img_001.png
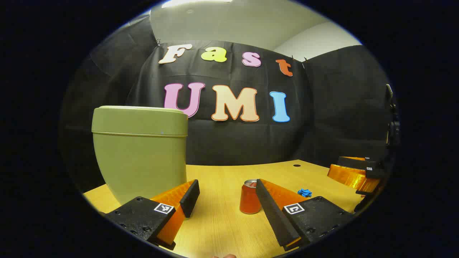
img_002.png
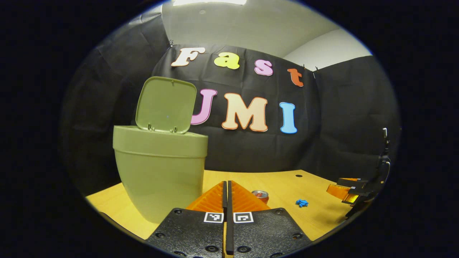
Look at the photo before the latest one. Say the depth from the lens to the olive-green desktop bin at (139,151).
0.130m.
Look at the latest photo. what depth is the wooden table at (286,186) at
0.485m.
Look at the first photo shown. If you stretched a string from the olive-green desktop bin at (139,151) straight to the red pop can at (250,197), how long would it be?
0.249m.
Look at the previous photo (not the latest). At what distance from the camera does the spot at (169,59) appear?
0.675m.
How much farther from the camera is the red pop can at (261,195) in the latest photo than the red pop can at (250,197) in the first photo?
0.051m.
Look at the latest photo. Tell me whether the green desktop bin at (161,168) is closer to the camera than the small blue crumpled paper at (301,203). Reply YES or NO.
YES.
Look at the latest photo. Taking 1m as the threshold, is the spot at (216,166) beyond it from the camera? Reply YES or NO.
NO.
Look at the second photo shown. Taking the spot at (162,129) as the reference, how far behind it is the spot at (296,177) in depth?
0.316m.
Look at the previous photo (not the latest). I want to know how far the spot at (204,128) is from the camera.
0.717m.
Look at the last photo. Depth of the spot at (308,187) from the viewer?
0.421m.
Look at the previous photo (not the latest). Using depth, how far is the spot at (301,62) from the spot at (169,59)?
1.233m.
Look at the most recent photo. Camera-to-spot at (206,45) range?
0.800m.
